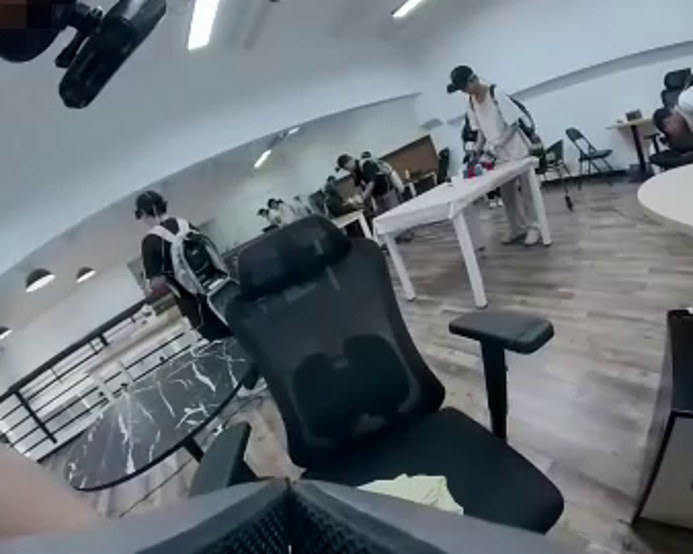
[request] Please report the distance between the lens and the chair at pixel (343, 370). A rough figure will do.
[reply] 88 cm
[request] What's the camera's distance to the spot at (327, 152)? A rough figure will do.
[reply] 570 cm
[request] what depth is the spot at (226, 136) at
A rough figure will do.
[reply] 386 cm
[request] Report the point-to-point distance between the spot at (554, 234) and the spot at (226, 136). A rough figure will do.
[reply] 413 cm
